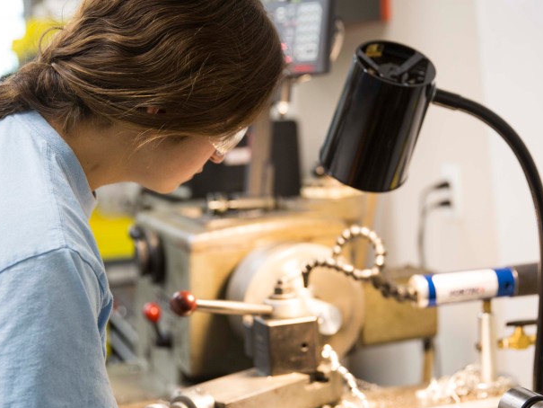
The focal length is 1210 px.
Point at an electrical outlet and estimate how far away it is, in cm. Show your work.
Pixel: (452, 188)
Opposite edges: (448, 163), (458, 217)
Size in pixels = √((458 − 448)² + (217 − 163)²) = 55 px
Physical size ≈ 10.9 cm
Distance = focal length × physical size / size in pixels = 1210 × 10.9 / 55 = 239.8 cm
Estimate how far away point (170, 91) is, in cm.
144.8
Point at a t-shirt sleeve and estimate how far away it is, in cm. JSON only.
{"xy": [32, 355], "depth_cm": 129.0}
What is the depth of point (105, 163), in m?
1.52
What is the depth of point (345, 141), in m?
1.61
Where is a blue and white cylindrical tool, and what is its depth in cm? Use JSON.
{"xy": [491, 282], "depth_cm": 176.2}
